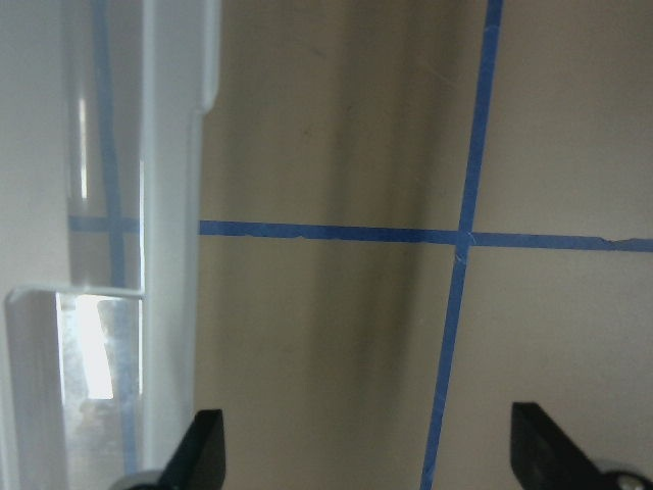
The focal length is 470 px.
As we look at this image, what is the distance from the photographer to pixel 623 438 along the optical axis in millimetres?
398

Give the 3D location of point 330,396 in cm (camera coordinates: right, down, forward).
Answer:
(0.1, 11.6, 36.4)

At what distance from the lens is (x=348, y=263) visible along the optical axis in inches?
13.12

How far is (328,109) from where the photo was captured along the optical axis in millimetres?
302

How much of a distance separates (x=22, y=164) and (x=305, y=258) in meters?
0.188

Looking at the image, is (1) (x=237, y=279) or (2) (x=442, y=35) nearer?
(2) (x=442, y=35)

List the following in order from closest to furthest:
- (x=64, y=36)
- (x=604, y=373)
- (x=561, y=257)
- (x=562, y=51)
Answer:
(x=64, y=36) < (x=562, y=51) < (x=561, y=257) < (x=604, y=373)

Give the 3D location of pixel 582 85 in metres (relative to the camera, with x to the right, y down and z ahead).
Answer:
(0.166, -0.104, 0.309)

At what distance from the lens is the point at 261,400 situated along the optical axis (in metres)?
0.360

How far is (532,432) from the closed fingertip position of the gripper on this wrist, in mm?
54

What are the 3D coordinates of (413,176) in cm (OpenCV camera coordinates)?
(5.7, -4.6, 31.9)

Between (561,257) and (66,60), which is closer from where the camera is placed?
(66,60)

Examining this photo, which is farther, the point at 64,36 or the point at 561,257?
the point at 561,257

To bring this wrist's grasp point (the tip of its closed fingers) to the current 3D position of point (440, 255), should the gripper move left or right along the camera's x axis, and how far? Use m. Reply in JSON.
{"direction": "right", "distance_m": 0.067}

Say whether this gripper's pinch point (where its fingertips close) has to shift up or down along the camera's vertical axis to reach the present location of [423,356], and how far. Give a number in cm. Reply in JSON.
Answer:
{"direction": "down", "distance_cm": 2.7}

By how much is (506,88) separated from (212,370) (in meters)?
0.282

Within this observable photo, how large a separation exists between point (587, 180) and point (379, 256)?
0.153m

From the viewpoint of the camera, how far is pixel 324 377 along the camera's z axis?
0.359m

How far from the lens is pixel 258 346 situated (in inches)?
13.66

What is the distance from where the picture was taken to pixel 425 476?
0.393 meters

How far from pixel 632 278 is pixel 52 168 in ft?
1.348

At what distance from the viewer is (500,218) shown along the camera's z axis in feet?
1.089

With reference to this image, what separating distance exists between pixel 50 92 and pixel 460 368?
0.337 meters

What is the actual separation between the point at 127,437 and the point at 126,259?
0.464 feet

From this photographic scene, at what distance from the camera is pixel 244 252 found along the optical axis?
1.068ft

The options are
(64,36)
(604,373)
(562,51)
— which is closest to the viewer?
(64,36)

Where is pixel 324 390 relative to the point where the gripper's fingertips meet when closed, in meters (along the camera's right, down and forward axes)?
(-0.015, 0.053, 0.202)
